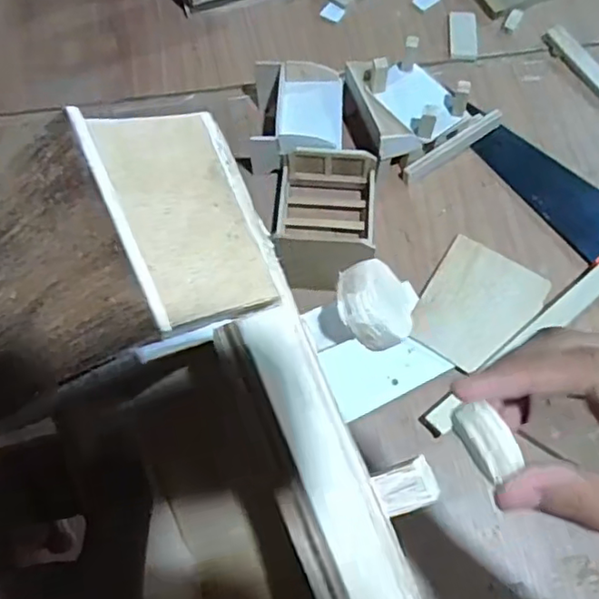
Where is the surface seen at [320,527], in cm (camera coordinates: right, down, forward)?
(0.7, 7.0, 18.6)

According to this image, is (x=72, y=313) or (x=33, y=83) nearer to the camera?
(x=72, y=313)

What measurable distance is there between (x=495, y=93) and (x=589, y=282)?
0.322 meters

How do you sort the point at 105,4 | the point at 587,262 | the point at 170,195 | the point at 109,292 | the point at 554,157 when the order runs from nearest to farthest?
the point at 109,292 → the point at 170,195 → the point at 587,262 → the point at 554,157 → the point at 105,4

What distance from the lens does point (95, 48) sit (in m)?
0.906

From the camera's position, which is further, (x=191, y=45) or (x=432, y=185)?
(x=191, y=45)

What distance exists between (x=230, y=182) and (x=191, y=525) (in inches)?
5.55

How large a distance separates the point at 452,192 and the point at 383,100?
153 millimetres

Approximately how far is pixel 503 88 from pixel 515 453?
2.603ft

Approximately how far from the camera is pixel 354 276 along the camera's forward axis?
204mm

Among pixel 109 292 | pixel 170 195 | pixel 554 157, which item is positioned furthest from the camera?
pixel 554 157

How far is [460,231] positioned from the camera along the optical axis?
79.1 cm

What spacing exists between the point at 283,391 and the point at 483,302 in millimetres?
598

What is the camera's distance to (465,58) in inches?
35.37

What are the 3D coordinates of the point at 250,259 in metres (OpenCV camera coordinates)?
(-0.016, -0.014, 0.207)

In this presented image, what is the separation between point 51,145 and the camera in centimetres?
17.2

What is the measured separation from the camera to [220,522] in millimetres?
248

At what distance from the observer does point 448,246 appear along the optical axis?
782 mm

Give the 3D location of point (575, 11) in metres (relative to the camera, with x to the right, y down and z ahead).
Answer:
(0.423, -0.441, 0.913)

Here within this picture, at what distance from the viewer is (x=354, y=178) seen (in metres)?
0.800

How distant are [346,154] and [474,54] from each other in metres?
0.302

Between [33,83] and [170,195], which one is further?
[33,83]

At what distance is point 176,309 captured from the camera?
17.5cm
